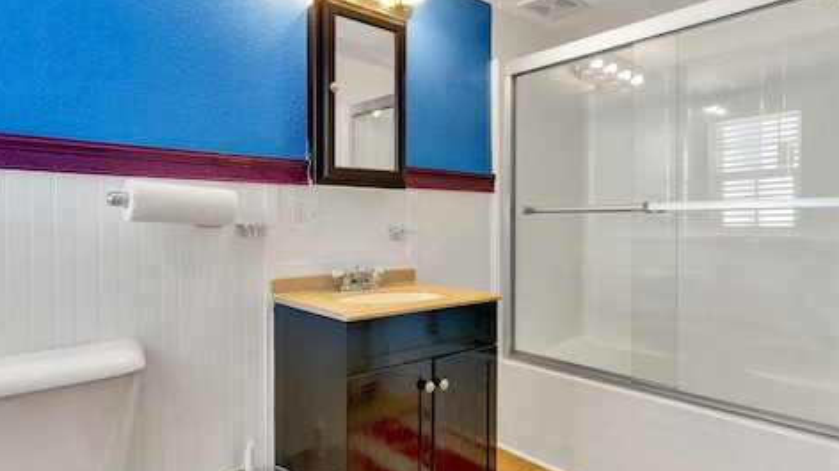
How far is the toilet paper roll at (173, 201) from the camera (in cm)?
146.2
